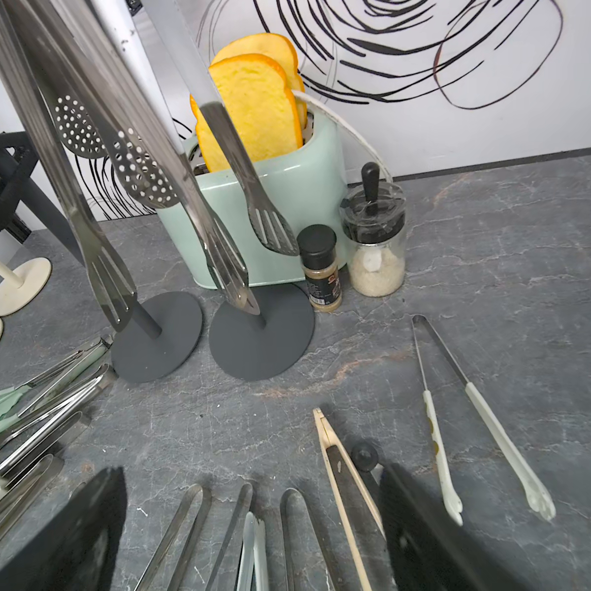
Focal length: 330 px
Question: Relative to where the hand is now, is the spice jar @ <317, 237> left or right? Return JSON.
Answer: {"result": "right"}

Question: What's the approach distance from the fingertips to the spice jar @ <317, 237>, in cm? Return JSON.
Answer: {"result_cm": 26}

